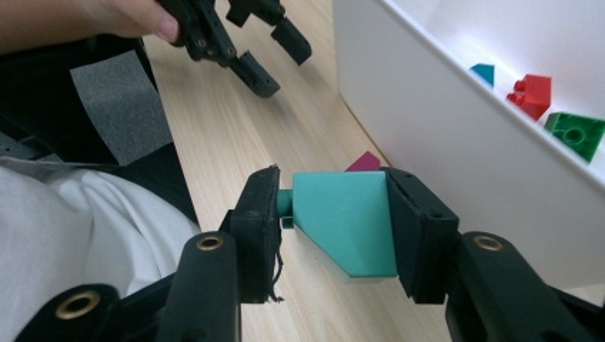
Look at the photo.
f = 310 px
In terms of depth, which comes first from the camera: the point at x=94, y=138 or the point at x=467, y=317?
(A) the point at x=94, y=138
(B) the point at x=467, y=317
(B) the point at x=467, y=317
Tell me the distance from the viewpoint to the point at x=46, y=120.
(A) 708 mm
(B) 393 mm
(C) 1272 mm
(B) 393 mm
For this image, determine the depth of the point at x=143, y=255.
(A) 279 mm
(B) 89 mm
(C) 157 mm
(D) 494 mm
(A) 279 mm
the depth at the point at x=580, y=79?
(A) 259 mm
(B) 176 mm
(A) 259 mm
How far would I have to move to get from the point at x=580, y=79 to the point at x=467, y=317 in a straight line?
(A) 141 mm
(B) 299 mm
(B) 299 mm
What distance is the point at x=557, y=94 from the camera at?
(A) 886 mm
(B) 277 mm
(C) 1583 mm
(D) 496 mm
(B) 277 mm
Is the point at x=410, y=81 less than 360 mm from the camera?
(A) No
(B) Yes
(B) Yes
